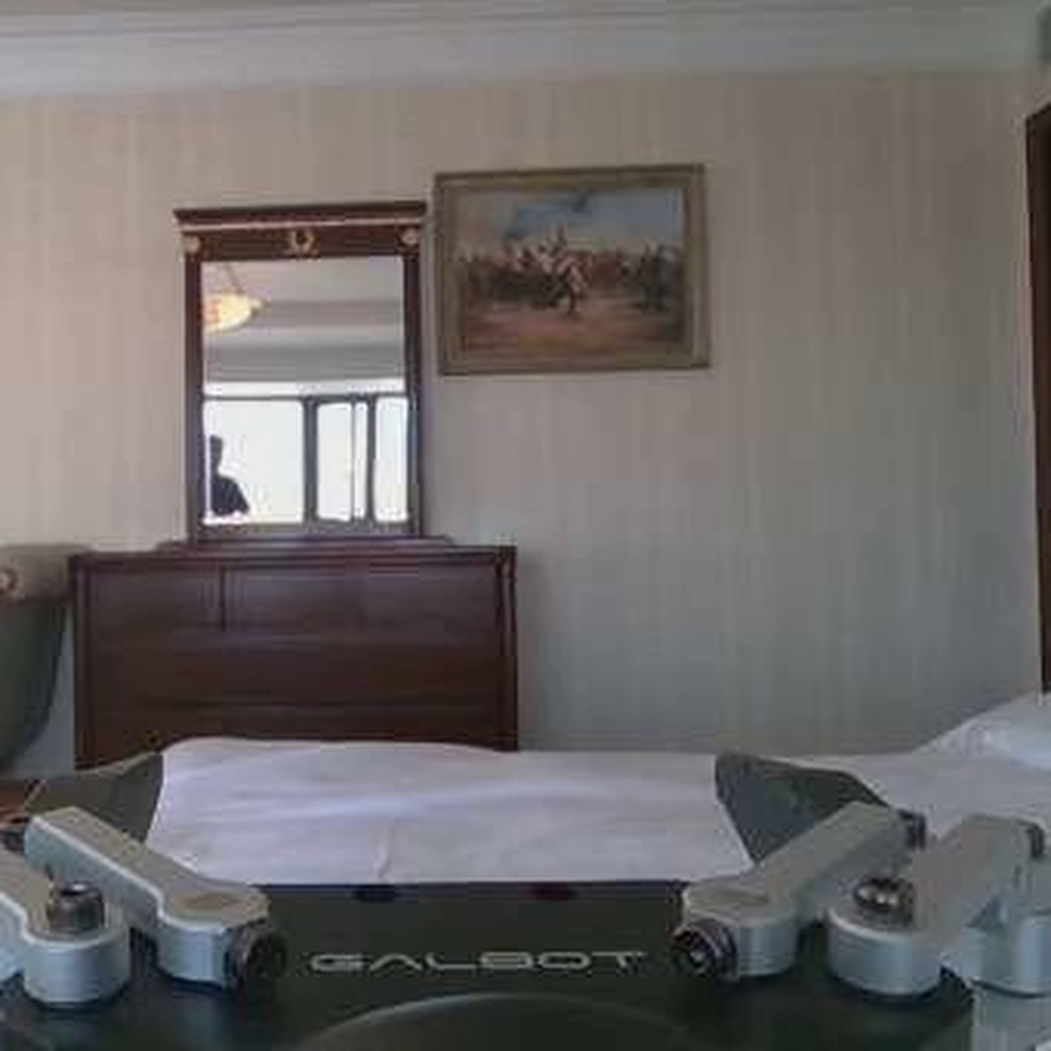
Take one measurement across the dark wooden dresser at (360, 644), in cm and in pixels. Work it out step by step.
Actual size ≈ 112.1 cm
Opposite edges: (77, 656), (514, 639)
Size in pixels = √((514 - 77)² + (656 - 639)²) = 437 px
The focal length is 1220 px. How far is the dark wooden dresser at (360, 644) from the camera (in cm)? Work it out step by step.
Distance = focal length · actual size / size in pixels = 1220 · 112.1 / 437 = 313.0 cm
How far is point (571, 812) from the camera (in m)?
1.23
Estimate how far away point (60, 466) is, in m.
3.61
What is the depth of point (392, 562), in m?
3.11
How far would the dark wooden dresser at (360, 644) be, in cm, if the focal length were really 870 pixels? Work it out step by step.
Distance = focal length · actual size / size in pixels = 870 · 112.1 / 437 = 223.2 cm
